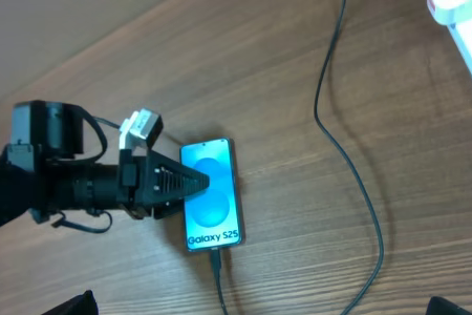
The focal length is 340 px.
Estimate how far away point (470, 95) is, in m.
0.346
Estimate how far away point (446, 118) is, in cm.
35.1
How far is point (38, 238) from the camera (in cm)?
59.9
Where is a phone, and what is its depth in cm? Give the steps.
Location: (213, 224)
Edges: (203, 141), (215, 248)
Apparent size = √((215 − 203)² + (248 − 141)²) = 108 px
Actual size ≈ 14.5 cm
Distance = focal length × actual size / apparent size = 340 × 14.5 / 108 = 45.6 cm
